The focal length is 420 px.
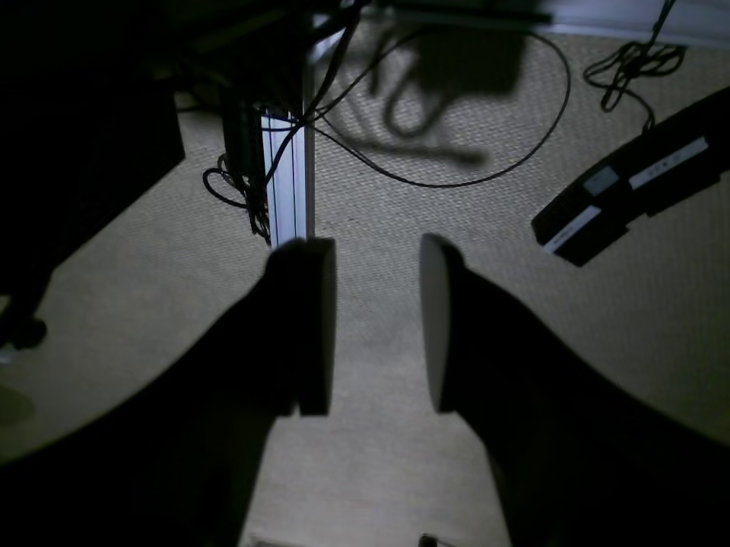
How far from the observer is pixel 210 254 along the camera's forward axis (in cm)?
67.2

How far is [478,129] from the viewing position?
519mm

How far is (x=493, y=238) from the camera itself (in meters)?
0.597

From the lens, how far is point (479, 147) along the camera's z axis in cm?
53.2

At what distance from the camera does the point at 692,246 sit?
0.570 metres
